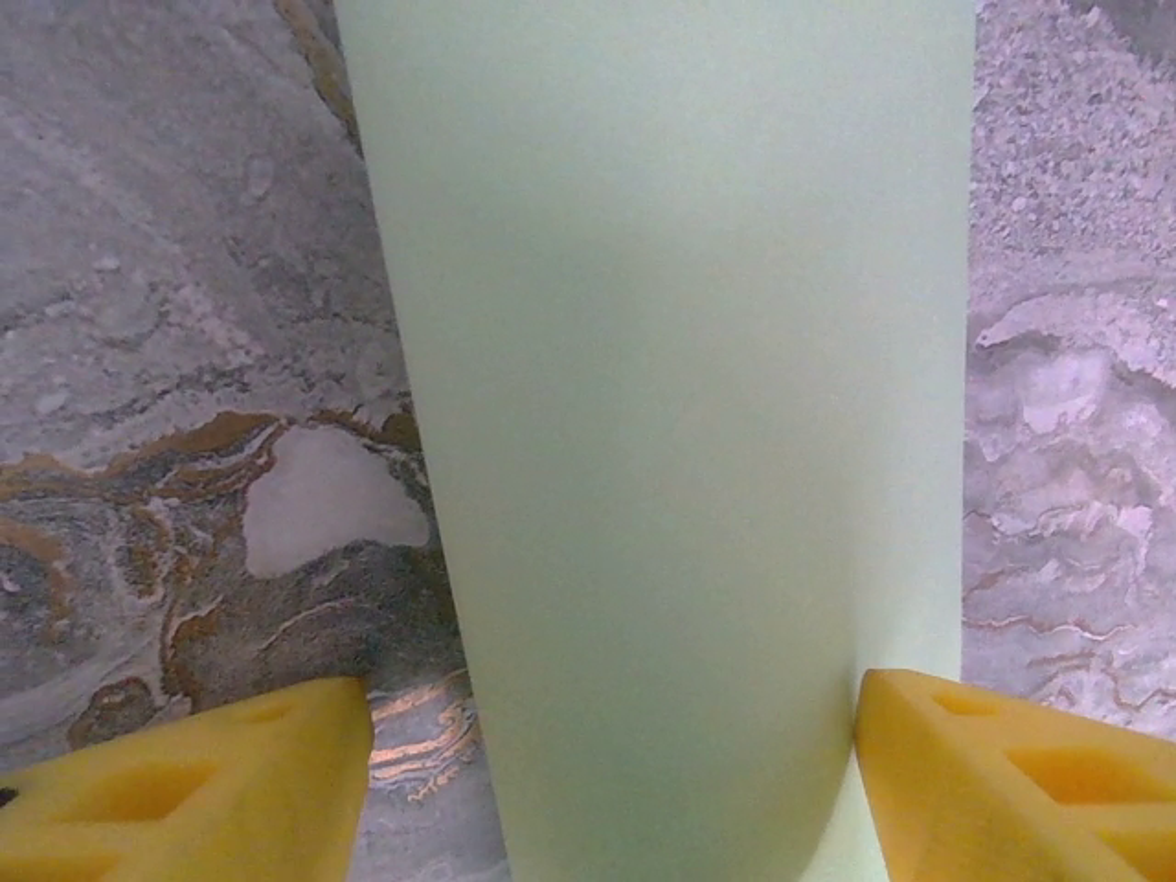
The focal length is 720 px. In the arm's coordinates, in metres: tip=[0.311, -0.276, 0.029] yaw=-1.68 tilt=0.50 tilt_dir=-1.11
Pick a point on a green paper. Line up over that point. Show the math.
Green paper: pixel (675, 221)
Where the gripper would land: (584, 686)
Offset right in the image ≈ 0.008 m
Offset up in the image ≈ 0.061 m
Image right, in the arm's axes = (cos(yaw), sin(yaw)) = (cos(-1.68), sin(-1.68)) = (-0.109, -0.994)
Image up, in the arm's axes = (-sin(yaw), cos(yaw)) = (0.994, -0.109)
Move = offset right × image right + offset up × image up = 0.008 × (-0.109, -0.994) + 0.061 × (0.994, -0.109) = (0.060, -0.015) m
Goal = tip + move = (0.311, -0.276) + (0.060, -0.015) = (0.371, -0.291) m
Distance to move = √(0.060² + (-0.015)²) = 0.062 m
Already lined up (within 0.02 m)? 0.062 ≥ 0.02, so no
